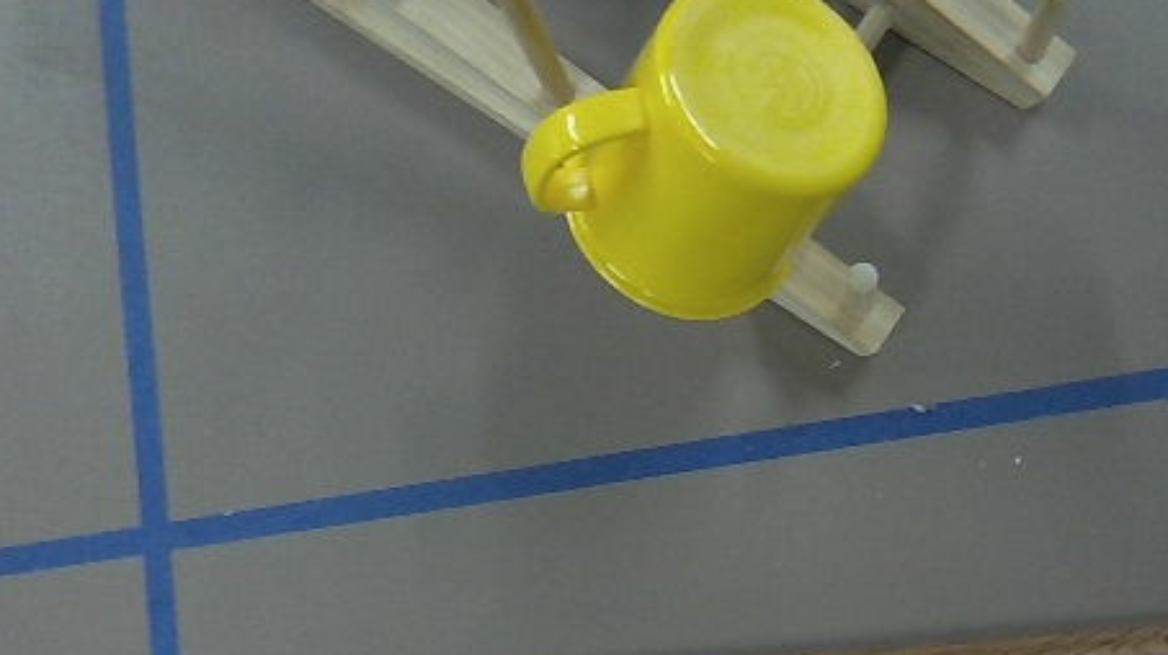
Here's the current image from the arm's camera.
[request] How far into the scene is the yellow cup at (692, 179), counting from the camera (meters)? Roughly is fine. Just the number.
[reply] 0.30
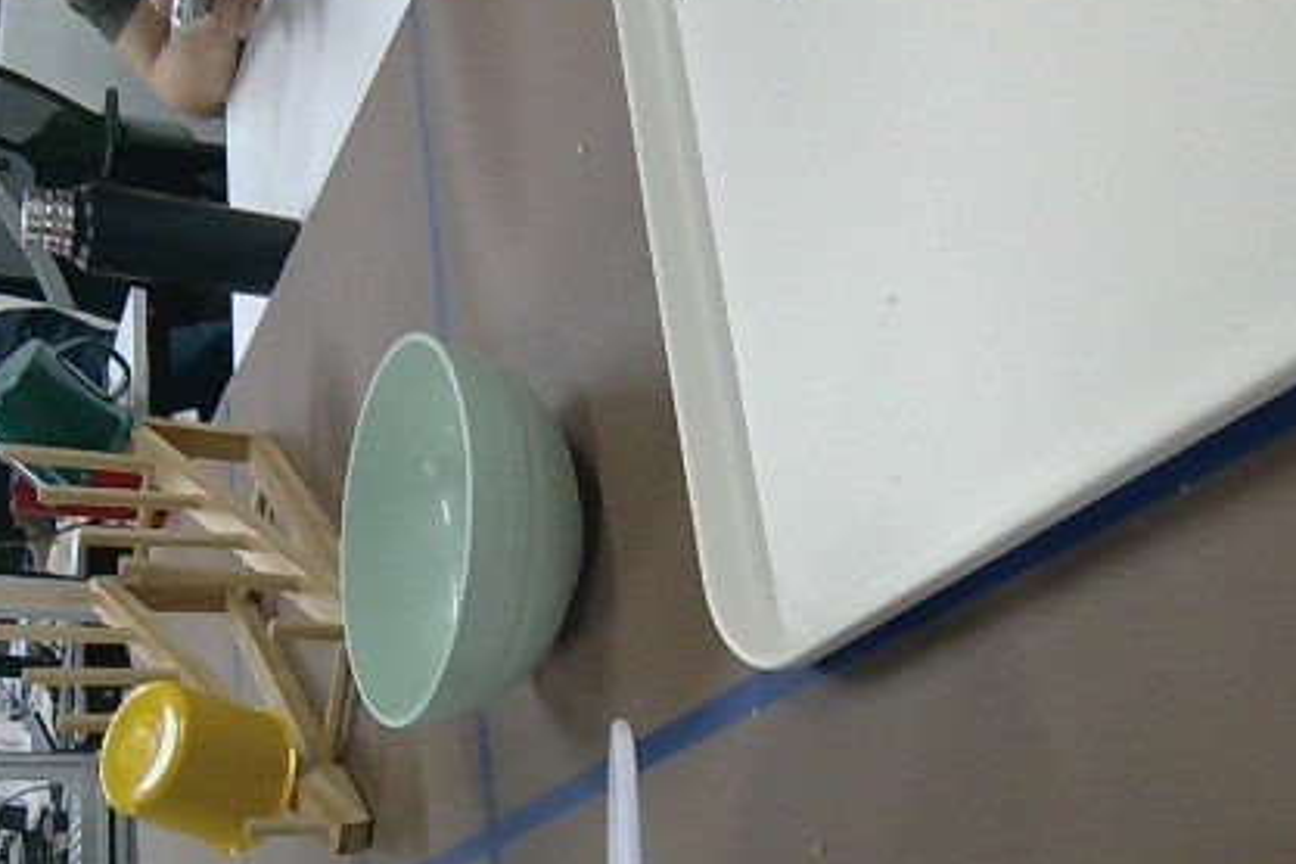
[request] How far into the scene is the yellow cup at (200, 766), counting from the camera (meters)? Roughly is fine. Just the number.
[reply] 0.67
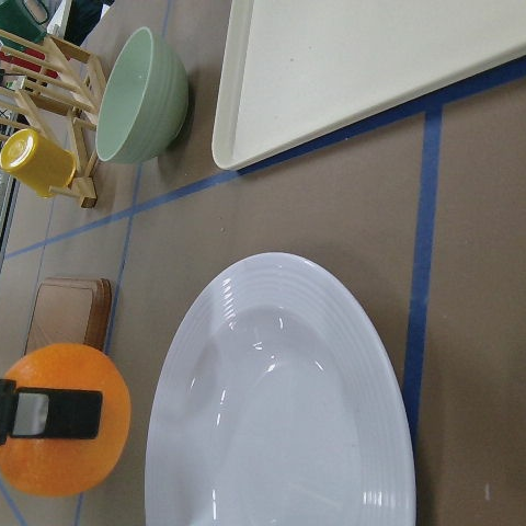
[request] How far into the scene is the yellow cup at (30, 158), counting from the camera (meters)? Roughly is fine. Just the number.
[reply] 0.65
